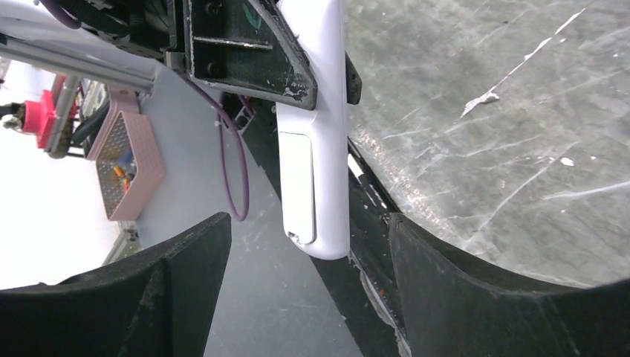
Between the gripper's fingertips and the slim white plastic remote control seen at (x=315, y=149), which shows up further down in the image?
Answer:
the gripper's fingertips
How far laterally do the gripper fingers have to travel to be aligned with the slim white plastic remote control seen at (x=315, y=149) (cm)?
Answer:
0.3 centimeters right
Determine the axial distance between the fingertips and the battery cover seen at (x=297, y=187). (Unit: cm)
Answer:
2.7 centimeters
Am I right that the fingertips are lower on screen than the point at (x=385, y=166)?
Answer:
yes
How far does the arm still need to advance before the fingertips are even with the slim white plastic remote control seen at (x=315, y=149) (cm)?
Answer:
3.2 centimeters
